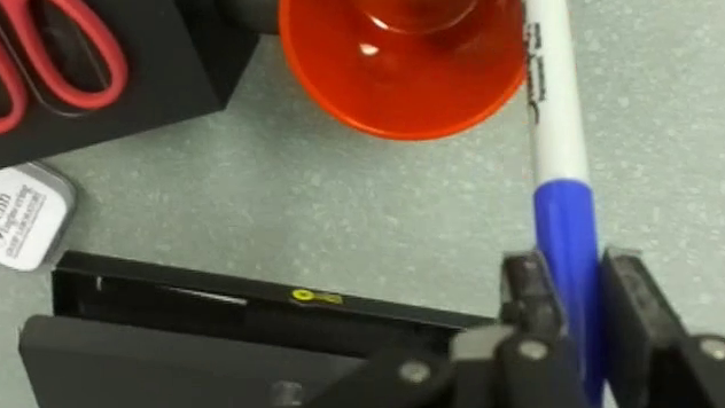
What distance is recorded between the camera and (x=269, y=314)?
44.1 cm

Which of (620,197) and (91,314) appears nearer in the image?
(620,197)

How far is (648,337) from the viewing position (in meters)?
0.133

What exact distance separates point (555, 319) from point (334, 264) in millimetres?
309

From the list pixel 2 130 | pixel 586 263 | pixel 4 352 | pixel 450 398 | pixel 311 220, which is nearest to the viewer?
pixel 450 398

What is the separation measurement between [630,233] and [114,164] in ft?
0.850

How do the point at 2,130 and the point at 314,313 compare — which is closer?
the point at 2,130

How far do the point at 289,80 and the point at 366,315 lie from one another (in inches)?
5.13

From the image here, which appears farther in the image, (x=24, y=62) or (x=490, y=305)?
(x=490, y=305)

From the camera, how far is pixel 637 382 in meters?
0.140

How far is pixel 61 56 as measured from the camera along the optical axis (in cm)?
30.9

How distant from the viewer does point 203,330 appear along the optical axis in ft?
1.436

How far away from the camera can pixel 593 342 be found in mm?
161

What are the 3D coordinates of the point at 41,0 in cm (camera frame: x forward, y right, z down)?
(29.6, -10.9, -7.0)

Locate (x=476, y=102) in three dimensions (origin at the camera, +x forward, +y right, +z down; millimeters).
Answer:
(303, 42, -37)

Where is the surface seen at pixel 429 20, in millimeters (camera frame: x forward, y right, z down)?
(348, 28, -76)

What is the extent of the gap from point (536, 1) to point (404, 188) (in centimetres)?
21.4

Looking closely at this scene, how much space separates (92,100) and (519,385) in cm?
23.7

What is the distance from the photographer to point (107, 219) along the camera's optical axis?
44.4 cm

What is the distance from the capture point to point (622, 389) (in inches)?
5.87

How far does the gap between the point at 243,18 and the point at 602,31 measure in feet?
0.509

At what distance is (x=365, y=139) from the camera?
15.86 inches

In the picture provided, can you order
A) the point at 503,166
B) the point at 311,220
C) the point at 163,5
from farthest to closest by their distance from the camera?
the point at 311,220 > the point at 503,166 > the point at 163,5
